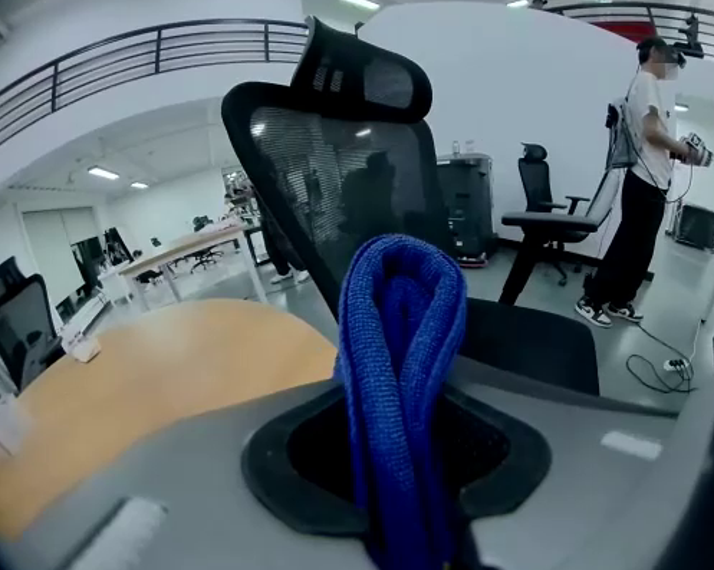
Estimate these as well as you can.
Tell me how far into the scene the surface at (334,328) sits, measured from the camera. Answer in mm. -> Roughly 1561 millimetres.
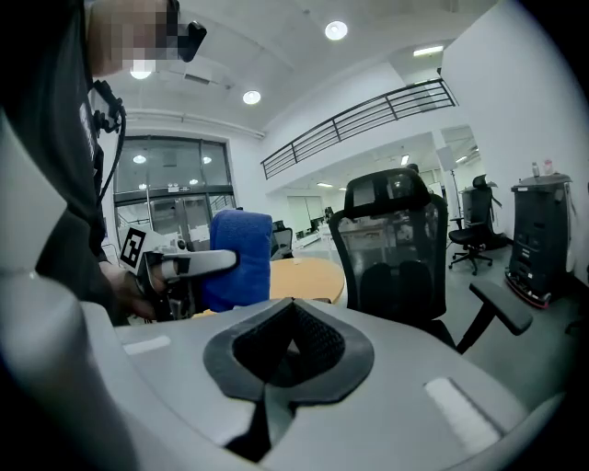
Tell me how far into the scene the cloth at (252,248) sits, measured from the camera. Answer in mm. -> Roughly 180 millimetres.
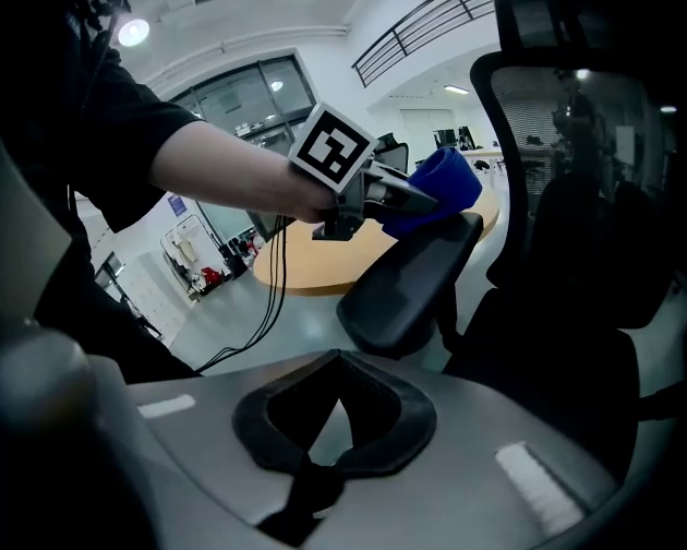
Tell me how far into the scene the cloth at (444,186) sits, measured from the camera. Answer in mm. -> Roughly 172 millimetres.
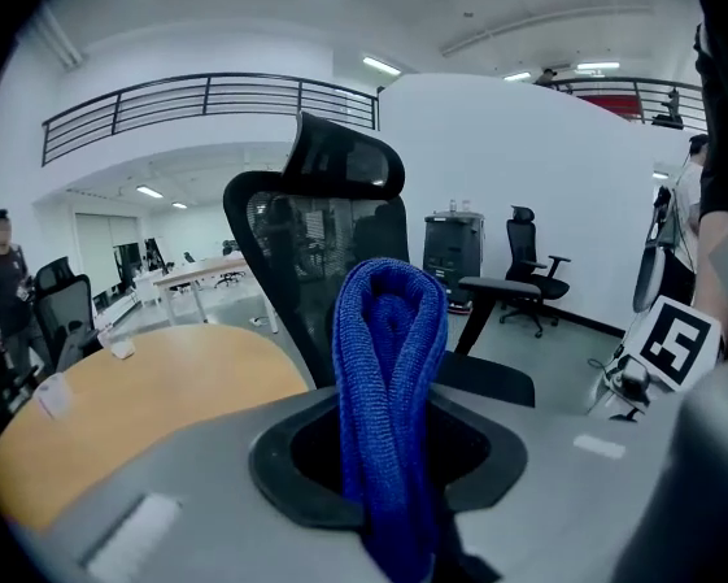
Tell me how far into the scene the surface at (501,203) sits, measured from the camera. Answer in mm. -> Roughly 1850 millimetres.
